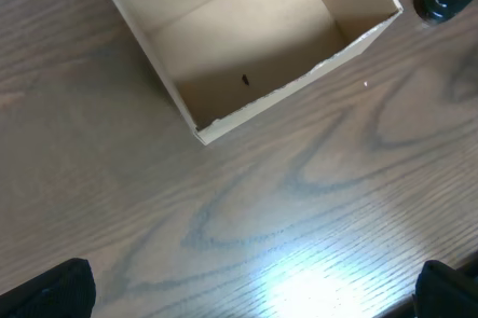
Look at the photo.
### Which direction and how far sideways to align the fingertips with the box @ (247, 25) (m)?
left by 0.004 meters

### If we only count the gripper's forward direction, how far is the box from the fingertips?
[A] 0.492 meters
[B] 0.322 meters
B

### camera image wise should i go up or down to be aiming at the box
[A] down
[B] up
B

